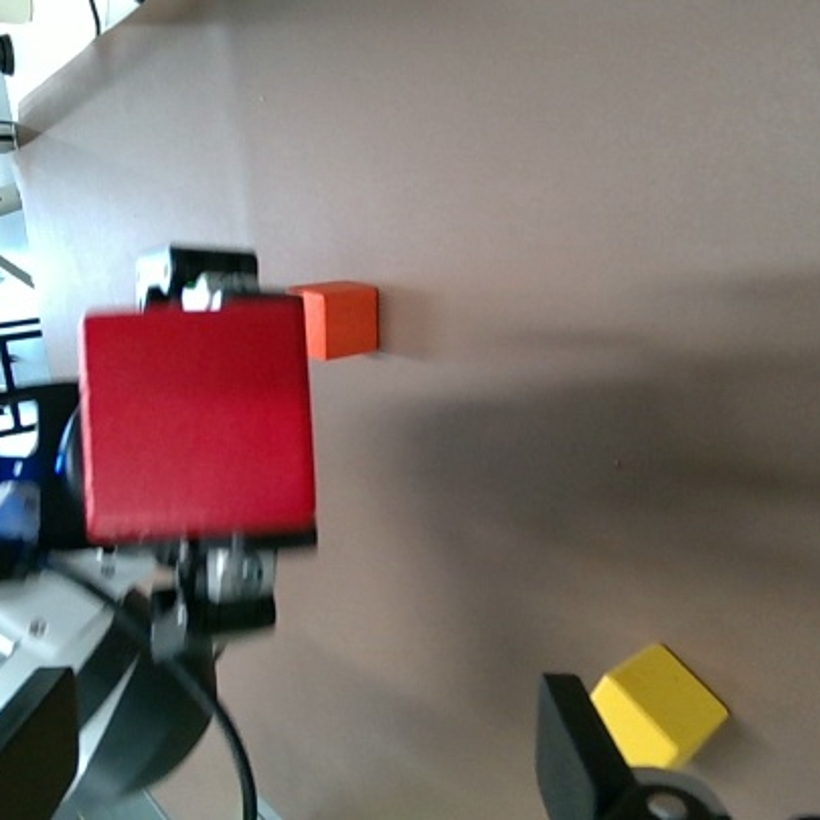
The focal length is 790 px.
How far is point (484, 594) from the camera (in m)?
0.548
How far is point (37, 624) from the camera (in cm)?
30.6
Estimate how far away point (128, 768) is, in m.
0.324
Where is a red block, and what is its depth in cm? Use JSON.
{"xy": [197, 426], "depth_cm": 19.5}
